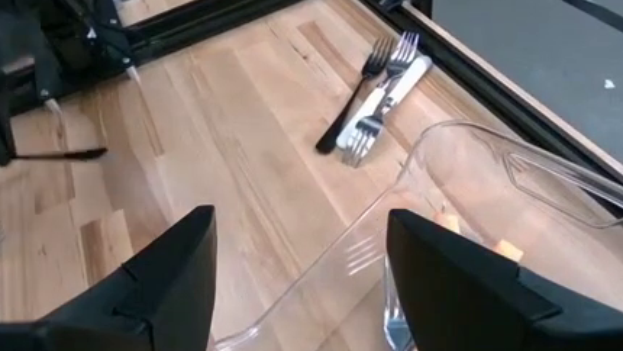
Question: Taking depth into account, what's the distance between the point at (497, 300) and the point at (594, 7)? Report lengths in m.
Answer: 2.226

Question: Taking depth into account, what's the distance between the point at (548, 84) and the point at (297, 322)? Report lengths in m.
Answer: 1.599

Question: Taking depth into account, what's the distance between the point at (68, 237) and the point at (413, 228)? Report lengths in m.
Answer: 0.423

Question: Quick one: depth of the point at (565, 157)? Report lengths in m.
Answer: 0.415

Question: I want to know how far the point at (297, 322) is from the camera. Report lengths in m.
Answer: 0.360

Question: Does the point at (413, 228) appear deeper in the image than the point at (548, 84)?
Answer: no

